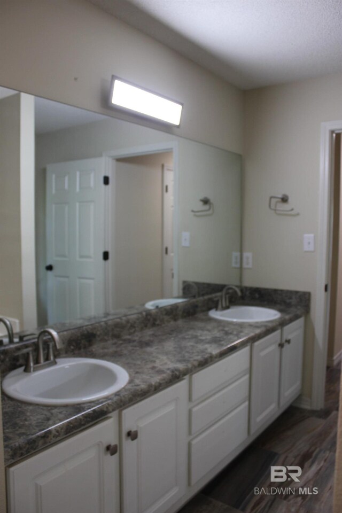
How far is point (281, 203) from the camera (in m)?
2.93
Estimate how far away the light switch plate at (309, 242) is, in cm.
280.9
